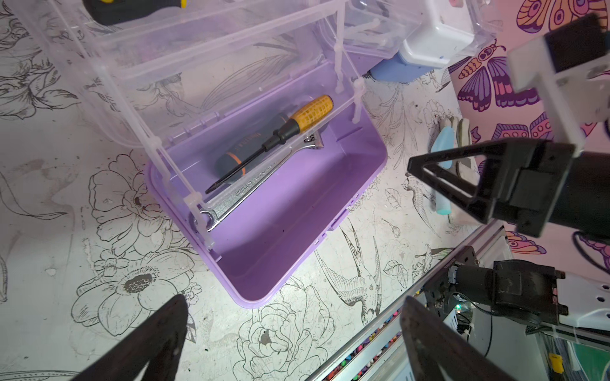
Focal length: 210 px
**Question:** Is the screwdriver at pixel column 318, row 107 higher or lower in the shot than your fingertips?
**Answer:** higher

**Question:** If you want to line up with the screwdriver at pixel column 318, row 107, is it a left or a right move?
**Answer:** right

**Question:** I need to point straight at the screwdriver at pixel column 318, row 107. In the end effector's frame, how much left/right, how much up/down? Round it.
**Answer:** right 3cm, up 5cm

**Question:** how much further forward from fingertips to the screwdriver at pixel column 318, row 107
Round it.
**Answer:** 19cm

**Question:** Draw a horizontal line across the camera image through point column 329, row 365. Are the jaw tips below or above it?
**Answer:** above

